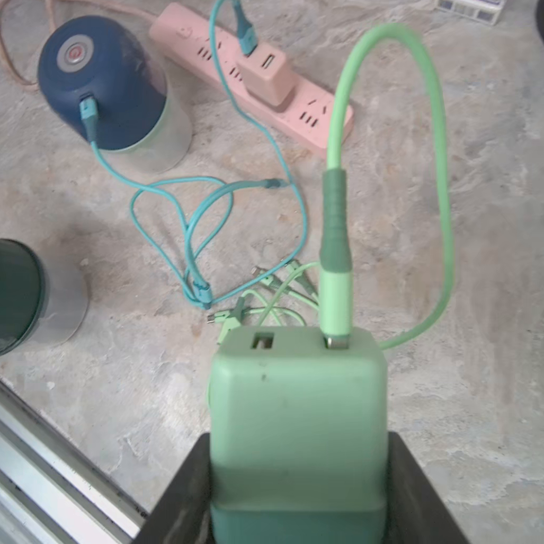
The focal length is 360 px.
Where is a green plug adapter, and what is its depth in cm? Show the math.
Position in the image: (299, 447)
Edge pixels: (210, 435), (386, 435)
Size in pixels = 386 - 210 = 176 px
True size ~ 4.2 cm
Distance = focal length * true size / size in pixels = 360 * 4.2 / 176 = 8.6 cm
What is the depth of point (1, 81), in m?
0.432
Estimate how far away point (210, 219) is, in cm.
34.6
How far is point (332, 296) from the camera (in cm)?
9.0
